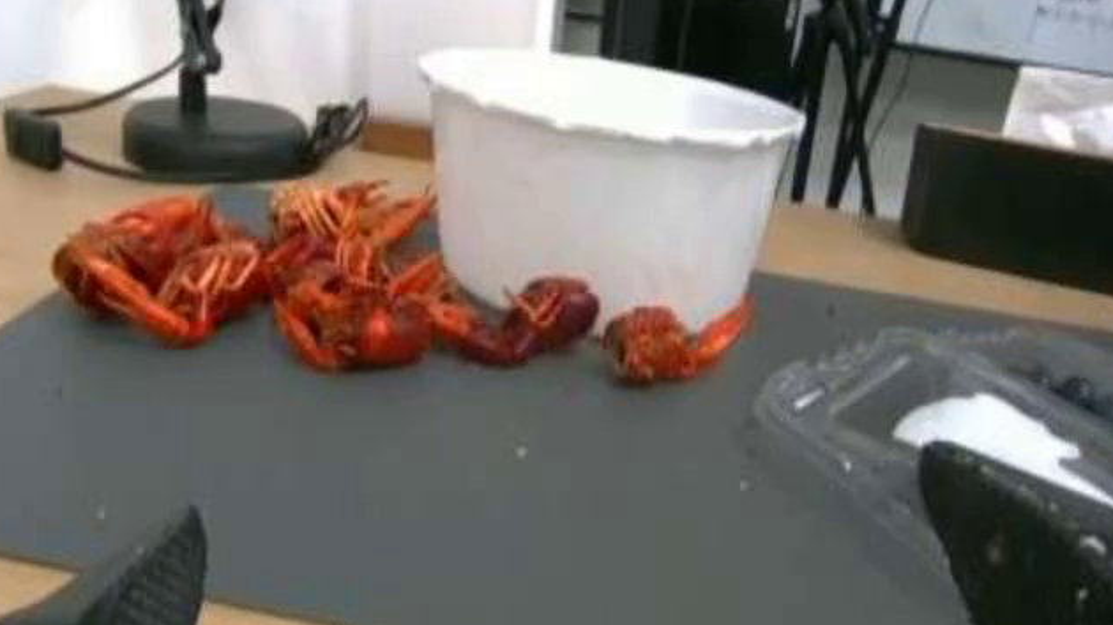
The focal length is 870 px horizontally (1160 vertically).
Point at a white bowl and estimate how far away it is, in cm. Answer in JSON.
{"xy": [612, 175], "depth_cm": 41.3}
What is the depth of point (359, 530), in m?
0.298
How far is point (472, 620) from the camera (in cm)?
26.6
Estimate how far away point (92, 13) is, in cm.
81.9
